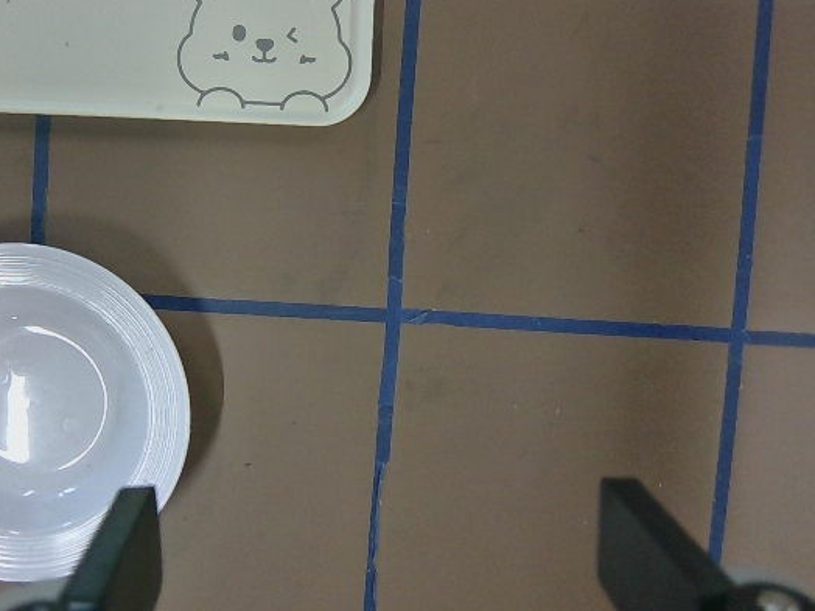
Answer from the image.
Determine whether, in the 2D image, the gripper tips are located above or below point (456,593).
Above

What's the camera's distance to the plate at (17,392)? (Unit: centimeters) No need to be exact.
49 cm

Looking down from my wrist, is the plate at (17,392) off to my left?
Yep

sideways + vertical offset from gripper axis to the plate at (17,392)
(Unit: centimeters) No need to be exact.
Left: 22 cm, down: 8 cm

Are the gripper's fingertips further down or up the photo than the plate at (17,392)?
Down

